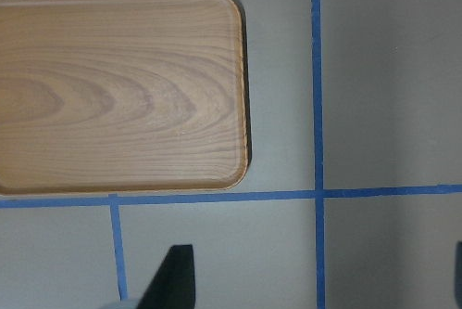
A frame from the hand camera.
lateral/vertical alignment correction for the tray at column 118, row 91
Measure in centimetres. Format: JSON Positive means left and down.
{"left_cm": 20.5, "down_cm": -3.1}

